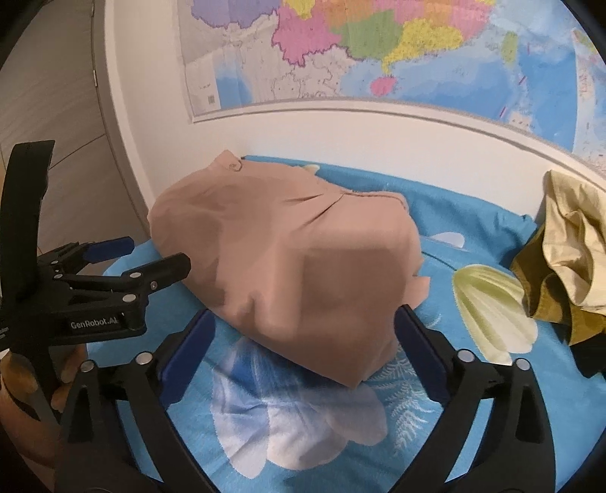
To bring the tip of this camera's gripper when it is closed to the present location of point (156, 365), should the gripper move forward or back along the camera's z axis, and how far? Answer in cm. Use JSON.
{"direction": "back", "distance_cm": 6.6}

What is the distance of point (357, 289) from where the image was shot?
162mm

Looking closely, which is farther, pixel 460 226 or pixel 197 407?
pixel 460 226

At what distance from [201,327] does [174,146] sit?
74.0 cm

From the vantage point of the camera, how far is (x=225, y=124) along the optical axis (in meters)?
0.446

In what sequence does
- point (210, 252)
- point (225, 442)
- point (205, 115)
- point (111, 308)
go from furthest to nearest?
point (205, 115), point (210, 252), point (225, 442), point (111, 308)

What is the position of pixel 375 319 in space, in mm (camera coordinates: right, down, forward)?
(50, 48, 149)

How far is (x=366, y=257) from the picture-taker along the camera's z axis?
177mm

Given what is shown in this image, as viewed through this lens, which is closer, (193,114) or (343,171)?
(343,171)

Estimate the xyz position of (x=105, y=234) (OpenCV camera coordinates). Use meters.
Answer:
(-1.041, -0.070, 0.917)

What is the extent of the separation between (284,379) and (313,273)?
0.085m

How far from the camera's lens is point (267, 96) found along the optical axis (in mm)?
346

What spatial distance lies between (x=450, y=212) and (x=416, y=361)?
0.264 metres

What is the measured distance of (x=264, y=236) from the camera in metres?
0.213

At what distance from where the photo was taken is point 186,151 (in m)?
0.595

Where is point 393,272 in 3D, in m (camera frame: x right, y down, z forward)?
(0.069, 0.019, 0.167)

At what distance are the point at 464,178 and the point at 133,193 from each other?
4.380 ft

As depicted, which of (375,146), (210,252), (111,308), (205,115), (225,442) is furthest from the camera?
(205,115)

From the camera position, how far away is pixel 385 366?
150mm

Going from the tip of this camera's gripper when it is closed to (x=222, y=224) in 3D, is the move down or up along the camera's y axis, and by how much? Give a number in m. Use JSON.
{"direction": "up", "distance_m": 0.061}

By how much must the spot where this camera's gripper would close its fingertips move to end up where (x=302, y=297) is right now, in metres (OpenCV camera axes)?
(-0.001, -0.001, 0.038)

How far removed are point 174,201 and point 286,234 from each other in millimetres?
201

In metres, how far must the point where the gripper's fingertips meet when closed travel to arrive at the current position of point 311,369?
0.051

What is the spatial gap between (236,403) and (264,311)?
77 mm

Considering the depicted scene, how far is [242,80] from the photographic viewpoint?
34.7 cm

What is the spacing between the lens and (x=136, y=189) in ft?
3.204

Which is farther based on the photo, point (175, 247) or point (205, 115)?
point (205, 115)
